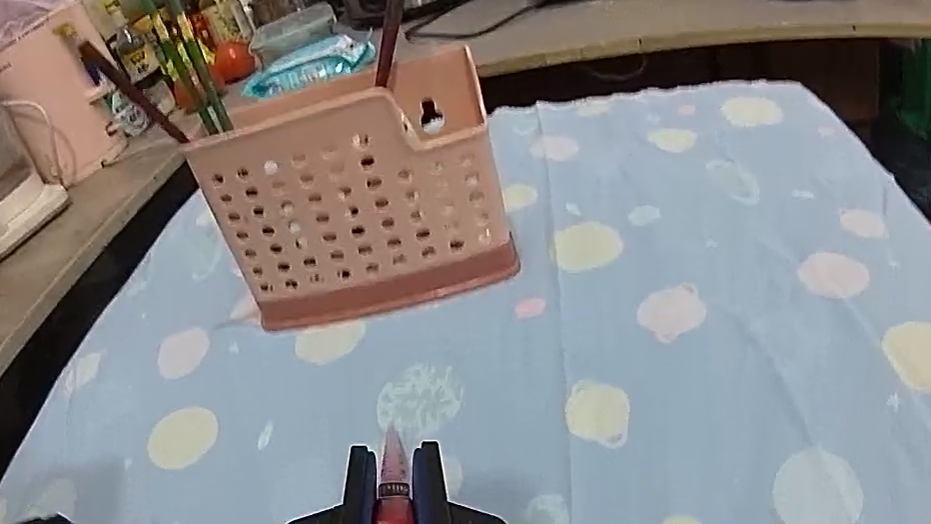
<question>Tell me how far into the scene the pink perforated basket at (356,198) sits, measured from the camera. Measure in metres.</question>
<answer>0.373m from the camera.</answer>
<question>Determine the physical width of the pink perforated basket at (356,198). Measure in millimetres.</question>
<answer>Best guess: 180mm.</answer>
